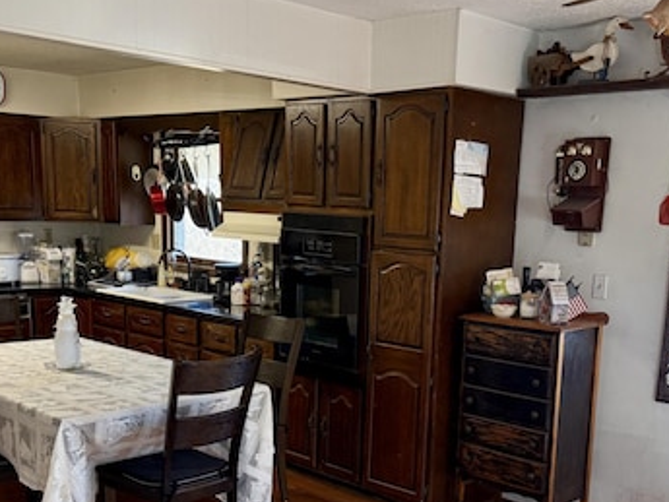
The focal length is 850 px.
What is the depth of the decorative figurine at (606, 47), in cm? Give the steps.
Endpoints: (579, 70), (632, 23)
Physical size: about 31.9 cm
Size in pixels = sqrt((632 - 579)^2 + (70 - 23)^2) = 71 px
Distance from the camera = focal length * physical size / size in pixels = 850 * 31.9 / 71 = 381.9 cm
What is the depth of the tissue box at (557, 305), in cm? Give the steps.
Endpoints: (555, 280), (555, 324)
Physical size: about 20.2 cm
Size in pixels = 324 - 280 = 44 px
Distance from the camera = focal length * physical size / size in pixels = 850 * 20.2 / 44 = 390.2 cm
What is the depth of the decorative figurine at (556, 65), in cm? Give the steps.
Endpoints: (527, 65), (579, 65)
Physical size: about 24.9 cm
Size in pixels = 579 - 527 = 52 px
Distance from the camera = focal length * physical size / size in pixels = 850 * 24.9 / 52 = 407.0 cm
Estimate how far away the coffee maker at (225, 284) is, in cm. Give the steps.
Endpoints: (228, 263), (224, 307)
Physical size: about 30.3 cm
Size in pixels = sqrt((228 - 224)^2 + (307 - 263)^2) = 44 px
Distance from the camera = focal length * physical size / size in pixels = 850 * 30.3 / 44 = 585.3 cm
